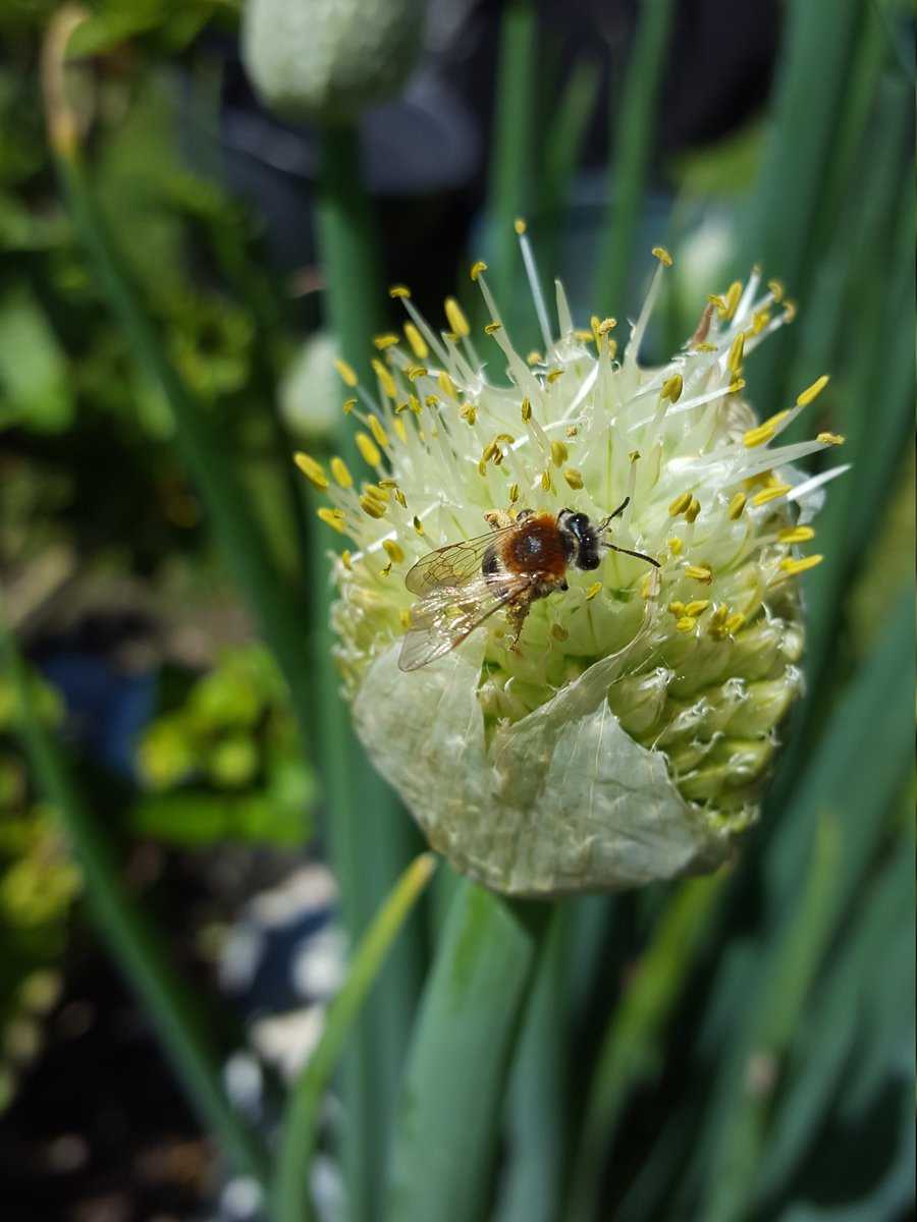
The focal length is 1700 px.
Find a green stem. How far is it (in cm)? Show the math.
Pixel: (200, 454)
Edge pixels: (62, 161), (312, 723)
Size in the image = √((312 - 62)² + (723 - 161)²) = 615 px
Physical size ≈ 5.4 cm
Distance = focal length · physical size / size in the image = 1700 · 5.4 / 615 = 14.9 cm
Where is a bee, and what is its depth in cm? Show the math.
Pixel: (499, 575)
Edge pixels: (401, 644), (629, 502)
Size in the image = √((629 - 401)² + (644 - 502)²) = 269 px
Physical size ≈ 1.6 cm
Distance = focal length · physical size / size in the image = 1700 · 1.6 / 269 = 10.1 cm
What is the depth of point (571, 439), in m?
0.107
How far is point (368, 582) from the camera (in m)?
0.110
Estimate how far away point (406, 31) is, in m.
0.142
